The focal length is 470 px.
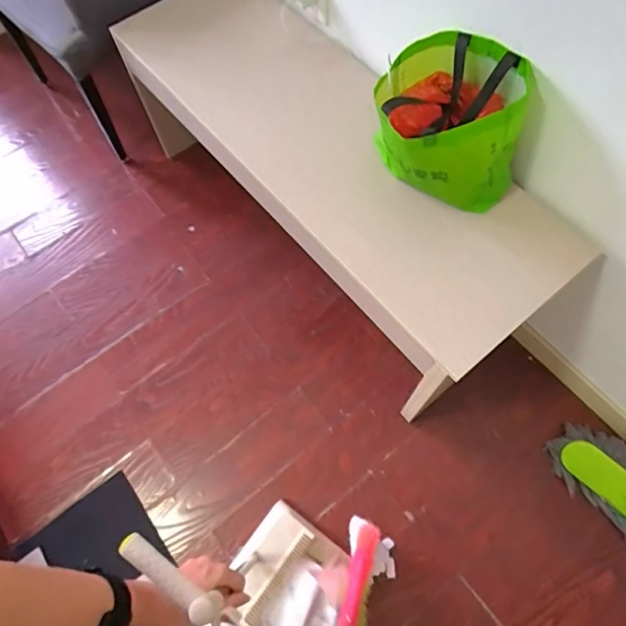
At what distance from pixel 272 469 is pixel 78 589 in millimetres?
875

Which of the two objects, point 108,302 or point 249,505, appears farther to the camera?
point 108,302

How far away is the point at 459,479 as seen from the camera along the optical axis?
4.020 ft

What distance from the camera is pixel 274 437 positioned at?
1.30 m

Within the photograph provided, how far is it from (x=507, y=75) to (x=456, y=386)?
0.80m

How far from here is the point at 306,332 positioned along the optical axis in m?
1.42

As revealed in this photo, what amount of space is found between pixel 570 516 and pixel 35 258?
5.682 feet

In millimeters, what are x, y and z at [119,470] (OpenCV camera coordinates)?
(-521, 424, 1277)

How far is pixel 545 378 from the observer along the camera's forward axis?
129.7 centimetres

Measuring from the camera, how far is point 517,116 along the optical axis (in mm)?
848

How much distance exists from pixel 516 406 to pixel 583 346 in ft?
0.76

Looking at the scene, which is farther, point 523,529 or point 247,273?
point 247,273

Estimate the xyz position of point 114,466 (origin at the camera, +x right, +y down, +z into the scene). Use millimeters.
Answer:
(-537, 416, 1284)

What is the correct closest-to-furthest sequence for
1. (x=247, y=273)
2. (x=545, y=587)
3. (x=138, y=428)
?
1. (x=545, y=587)
2. (x=138, y=428)
3. (x=247, y=273)

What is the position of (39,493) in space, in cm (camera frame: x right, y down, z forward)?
(-72.9, 48.0, 126.6)

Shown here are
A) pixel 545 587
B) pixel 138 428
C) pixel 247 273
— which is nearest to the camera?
pixel 545 587

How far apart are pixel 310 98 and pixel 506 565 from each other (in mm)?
1401

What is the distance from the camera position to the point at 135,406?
1.35 metres

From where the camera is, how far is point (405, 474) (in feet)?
4.08

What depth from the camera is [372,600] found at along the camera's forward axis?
1151mm

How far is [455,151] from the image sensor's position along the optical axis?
0.85 metres

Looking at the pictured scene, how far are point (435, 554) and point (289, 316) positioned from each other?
74.4cm

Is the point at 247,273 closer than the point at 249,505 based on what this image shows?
No
